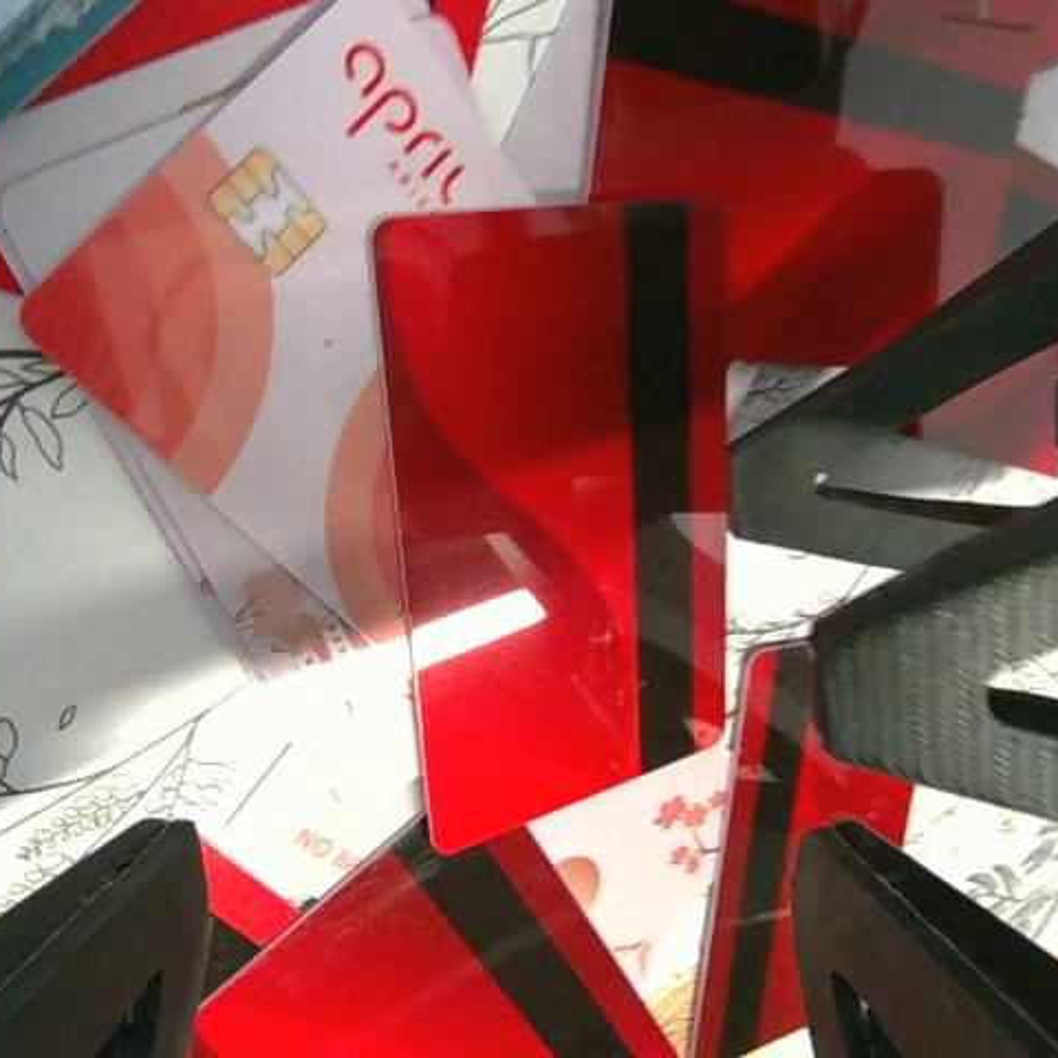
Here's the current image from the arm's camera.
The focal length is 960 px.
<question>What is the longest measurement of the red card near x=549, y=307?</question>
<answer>0.087 meters</answer>
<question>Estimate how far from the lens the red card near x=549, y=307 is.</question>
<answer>0.126 meters</answer>
